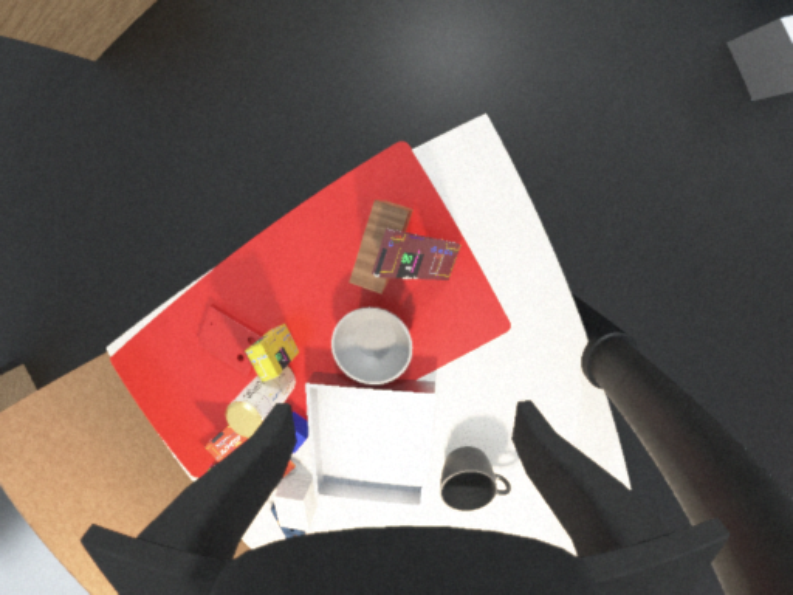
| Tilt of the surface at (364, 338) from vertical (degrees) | 89 |
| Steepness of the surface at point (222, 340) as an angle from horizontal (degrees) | 0 |
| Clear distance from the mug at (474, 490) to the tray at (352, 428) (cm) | 2.0 |
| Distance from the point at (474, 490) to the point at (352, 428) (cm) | 21.8 |
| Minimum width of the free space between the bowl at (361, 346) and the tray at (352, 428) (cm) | 0.8 |
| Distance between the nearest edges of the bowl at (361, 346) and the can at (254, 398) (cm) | 8.6 |
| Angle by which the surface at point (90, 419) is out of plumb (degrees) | 0 |
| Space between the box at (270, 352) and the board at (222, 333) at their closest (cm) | 1.1 |
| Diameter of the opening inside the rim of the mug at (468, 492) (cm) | 7.9 |
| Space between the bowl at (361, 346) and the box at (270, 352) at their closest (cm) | 6.4 |
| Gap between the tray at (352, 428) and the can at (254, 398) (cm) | 2.9 |
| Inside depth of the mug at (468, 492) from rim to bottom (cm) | 6.5 |
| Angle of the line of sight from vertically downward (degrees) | 15 |
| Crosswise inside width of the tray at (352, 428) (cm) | 16.7 |
